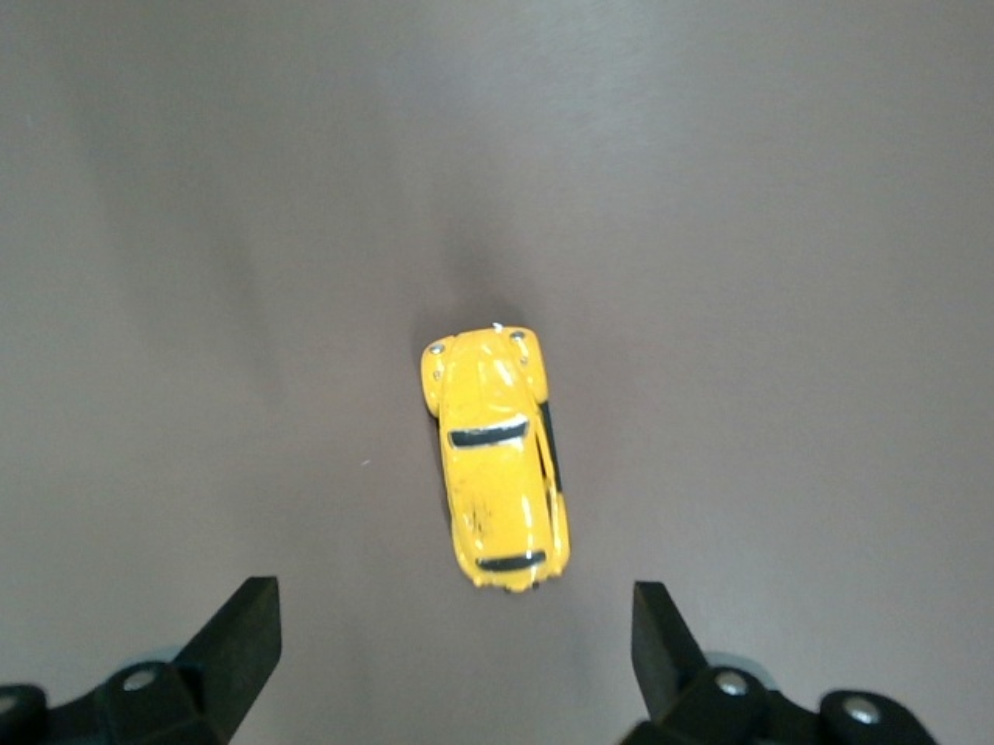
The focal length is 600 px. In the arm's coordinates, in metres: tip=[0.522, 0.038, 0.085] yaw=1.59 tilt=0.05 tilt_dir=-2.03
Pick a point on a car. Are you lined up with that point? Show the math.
Car: pixel (497, 478)
Where the gripper would land: (476, 523)
Offset right in the image ≈ 0.008 m
Offset up in the image ≈ 0.017 m
Image right, in the arm's axes = (cos(yaw), sin(yaw)) = (cos(1.59), sin(1.59)) = (-0.019, 1.000)
Image up, in the arm's axes = (-sin(yaw), cos(yaw)) = (-1.000, -0.019)
Move = offset right · image right + offset up · image up = 0.008 · (-0.019, 1.000) + 0.017 · (-1.000, -0.019) = (-0.017, 0.008) m
New position = tip + move = (0.522, 0.038) + (-0.017, 0.008) = (0.505, 0.046) m
Length of the move = √((-0.017)² + 0.008²) = 0.019 m
Lined up (within 0.02 m)? 0.019 < 0.02, so yes
